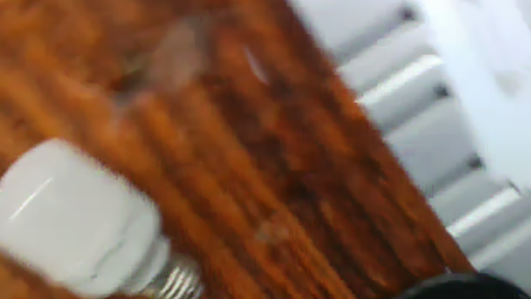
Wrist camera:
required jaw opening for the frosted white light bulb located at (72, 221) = 4.8 cm.
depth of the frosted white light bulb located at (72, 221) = 30.2 cm.
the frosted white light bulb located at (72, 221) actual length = 9.8 cm.
